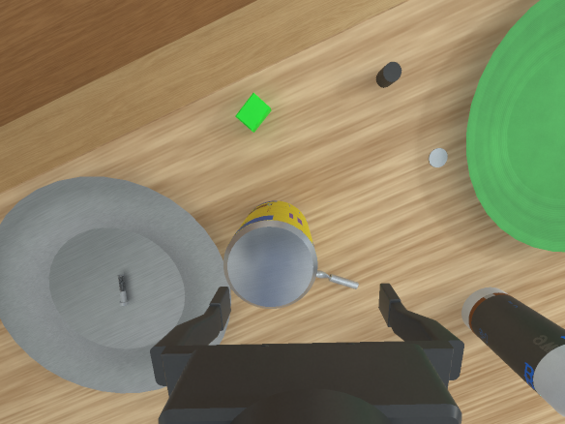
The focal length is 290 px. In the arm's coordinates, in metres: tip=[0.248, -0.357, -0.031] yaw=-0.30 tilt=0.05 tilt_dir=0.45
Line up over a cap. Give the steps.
Cap: pixel (389, 75)
Spot straight below the gripper: (301, 267)
Offset right in the picture ≈ 0.090 m
Offset up in the picture ≈ 0.156 m
Picture right, in the arm's axes = (cos(yaw), sin(yaw)) = (cos(-0.30), sin(-0.30)) = (0.955, -0.296)
Picture up, in the arm's axes = (-sin(yaw), cos(yaw)) = (0.296, 0.955)
Move = offset right × picture right + offset up × picture up = 0.090 × (0.955, -0.296) + 0.156 × (0.296, 0.955) = (0.132, 0.122) m
Goal = tip + move = (0.248, -0.357) + (0.132, 0.122) = (0.380, -0.235) m
Distance to move = √(0.132² + 0.122²) = 0.180 m
Already lined up (within 0.02 m)? 0.180 ≥ 0.02, so no
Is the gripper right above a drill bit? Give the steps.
Drill bit: pixel (338, 280)
Spot straight below the gripper: (301, 267)
Offset right in the picture ≈ 0.046 m
Offset up in the picture ≈ -0.057 m
Picture right, in the arm's axes = (cos(yaw), sin(yaw)) = (cos(-0.30), sin(-0.30)) = (0.955, -0.296)
Picture up, in the arm's axes = (-sin(yaw), cos(yaw)) = (0.296, 0.955)
Move = offset right × picture right + offset up × picture up = 0.046 × (0.955, -0.296) + (-0.057) × (0.296, 0.955) = (0.027, -0.068) m
Goal = tip + move = (0.248, -0.357) + (0.027, -0.068) = (0.275, -0.425) m
Distance to move = √(0.027² + (-0.068)²) = 0.073 m
Lined up (within 0.02 m)? 0.073 ≥ 0.02, so no
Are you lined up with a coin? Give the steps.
Coin: pixel (437, 158)
Spot straight below the gripper: (301, 267)
Offset right in the picture ≈ 0.154 m
Offset up in the picture ≈ 0.078 m
Picture right, in the arm's axes = (cos(yaw), sin(yaw)) = (cos(-0.30), sin(-0.30)) = (0.955, -0.296)
Picture up, in the arm's axes = (-sin(yaw), cos(yaw)) = (0.296, 0.955)
Move = offset right × picture right + offset up × picture up = 0.154 × (0.955, -0.296) + 0.078 × (0.296, 0.955) = (0.170, 0.029) m
Goal = tip + move = (0.248, -0.357) + (0.170, 0.029) = (0.418, -0.328) m
Distance to move = √(0.170² + 0.029²) = 0.172 m
Lined up (within 0.02 m)? 0.172 ≥ 0.02, so no
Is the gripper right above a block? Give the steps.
Block: pixel (253, 112)
Spot straight below the gripper: (301, 267)
Offset right in the picture ≈ -0.039 m
Offset up in the picture ≈ 0.125 m
Picture right, in the arm's axes = (cos(yaw), sin(yaw)) = (cos(-0.30), sin(-0.30)) = (0.955, -0.296)
Picture up, in the arm's axes = (-sin(yaw), cos(yaw)) = (0.296, 0.955)
Move = offset right × picture right + offset up × picture up = -0.039 × (0.955, -0.296) + 0.125 × (0.296, 0.955) = (0.000, 0.131) m
Goal = tip + move = (0.248, -0.357) + (0.000, 0.131) = (0.248, -0.226) m
Distance to move = √(0.000² + 0.131²) = 0.131 m
Lined up (within 0.02 m)? 0.131 ≥ 0.02, so no
